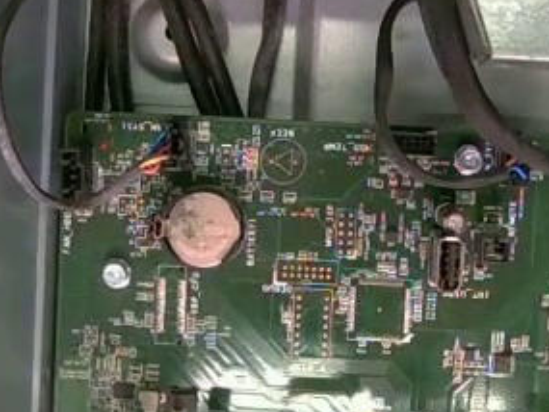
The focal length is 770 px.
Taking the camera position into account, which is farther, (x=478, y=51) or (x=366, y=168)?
(x=366, y=168)

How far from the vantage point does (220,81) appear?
0.720 feet

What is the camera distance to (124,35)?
22.4cm

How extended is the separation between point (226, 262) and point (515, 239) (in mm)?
79

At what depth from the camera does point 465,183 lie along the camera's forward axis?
201 mm

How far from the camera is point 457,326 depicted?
0.209 meters

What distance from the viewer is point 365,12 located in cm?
21.7

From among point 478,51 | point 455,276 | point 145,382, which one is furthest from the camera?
point 145,382

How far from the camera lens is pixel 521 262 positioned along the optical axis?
0.676 ft

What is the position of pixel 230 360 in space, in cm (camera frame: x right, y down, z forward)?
(-1.2, 4.2, 21.4)

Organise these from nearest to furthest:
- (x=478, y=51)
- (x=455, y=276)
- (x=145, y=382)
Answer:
(x=478, y=51)
(x=455, y=276)
(x=145, y=382)

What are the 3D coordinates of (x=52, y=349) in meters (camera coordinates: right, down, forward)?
(-0.061, 0.039, 0.219)

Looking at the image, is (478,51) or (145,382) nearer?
(478,51)

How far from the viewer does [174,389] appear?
21.4cm

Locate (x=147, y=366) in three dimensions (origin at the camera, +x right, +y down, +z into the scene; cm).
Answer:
(-3.4, 4.4, 21.6)

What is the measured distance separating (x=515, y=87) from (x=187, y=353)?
0.119 meters

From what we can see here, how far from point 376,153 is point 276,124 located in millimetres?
28

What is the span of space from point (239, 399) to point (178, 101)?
87 millimetres

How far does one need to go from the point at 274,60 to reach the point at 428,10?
0.092 m

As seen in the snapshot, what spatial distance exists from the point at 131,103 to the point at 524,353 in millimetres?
133

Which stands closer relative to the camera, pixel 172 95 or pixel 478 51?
pixel 478 51

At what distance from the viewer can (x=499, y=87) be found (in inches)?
8.46

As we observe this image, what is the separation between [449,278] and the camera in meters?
0.195
